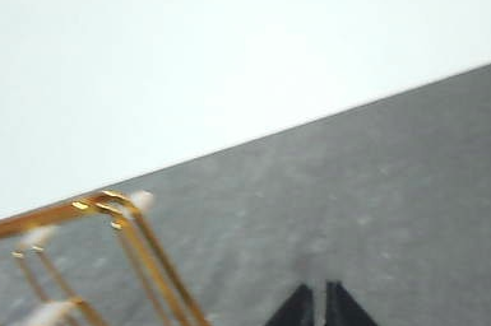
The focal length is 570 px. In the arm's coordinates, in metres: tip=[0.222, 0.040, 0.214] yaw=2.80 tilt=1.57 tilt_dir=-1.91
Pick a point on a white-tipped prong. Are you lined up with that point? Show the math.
White-tipped prong: pixel (46, 316)
Spot straight below the gripper: below the image
Gap right in the image: about -0.162 m
Gap up in the image: about 0.132 m
Image right, in the arm's axes = (cos(yaw), sin(yaw)) = (cos(2.80), sin(2.80)) = (-0.942, 0.335)
Image up, in the arm's axes = (-sin(yaw), cos(yaw)) = (-0.335, -0.942)
Move = gap right * image right + gap up * image up = -0.162 * (-0.942, 0.335) + 0.132 * (-0.335, -0.942) = (0.108, -0.179) m
New position = tip + move = (0.222, 0.040) + (0.108, -0.179) = (0.330, -0.139) m
Length of the move = sqrt(0.108^2 + (-0.179)^2) = 0.209 m
Lined up (within 0.02 m)? 0.209 >= 0.02, so no
